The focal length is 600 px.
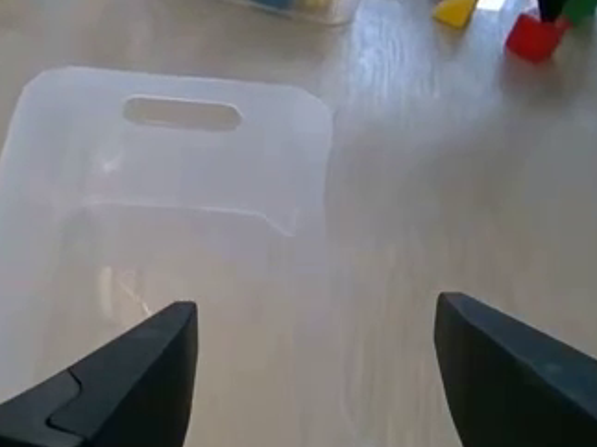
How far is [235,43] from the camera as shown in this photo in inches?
17.21

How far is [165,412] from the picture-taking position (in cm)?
8.1

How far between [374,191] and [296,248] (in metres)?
0.07

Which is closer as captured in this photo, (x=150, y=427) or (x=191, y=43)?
(x=150, y=427)

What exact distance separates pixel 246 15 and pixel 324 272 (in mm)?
240

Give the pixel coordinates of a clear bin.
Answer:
(154, 233)

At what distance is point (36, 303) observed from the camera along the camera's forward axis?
278 millimetres

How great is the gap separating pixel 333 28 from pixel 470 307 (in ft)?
1.33

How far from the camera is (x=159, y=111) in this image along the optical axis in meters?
0.28

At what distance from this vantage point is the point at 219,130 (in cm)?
29.6

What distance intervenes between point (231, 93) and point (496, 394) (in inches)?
8.73

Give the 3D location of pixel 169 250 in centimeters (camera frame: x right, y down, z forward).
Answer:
(-6.9, 1.4, 31.2)

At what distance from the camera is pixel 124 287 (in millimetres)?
293

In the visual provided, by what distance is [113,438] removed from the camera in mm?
62

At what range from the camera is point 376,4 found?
1.656 ft

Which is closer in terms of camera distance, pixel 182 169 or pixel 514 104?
pixel 182 169

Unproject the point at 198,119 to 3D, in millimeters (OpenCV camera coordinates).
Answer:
(-49, -51, 289)

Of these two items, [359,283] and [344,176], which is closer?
[359,283]
